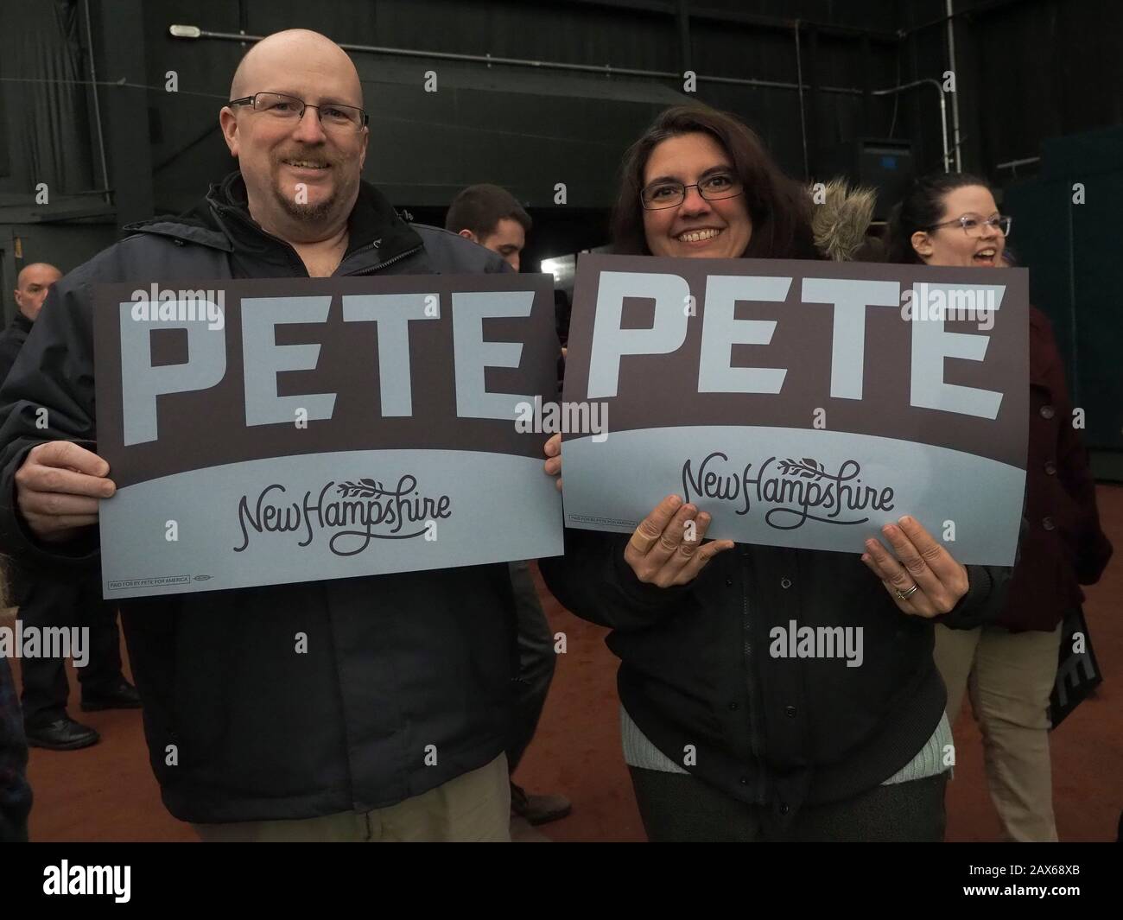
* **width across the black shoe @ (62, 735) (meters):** 0.10
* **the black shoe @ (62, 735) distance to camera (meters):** 3.96
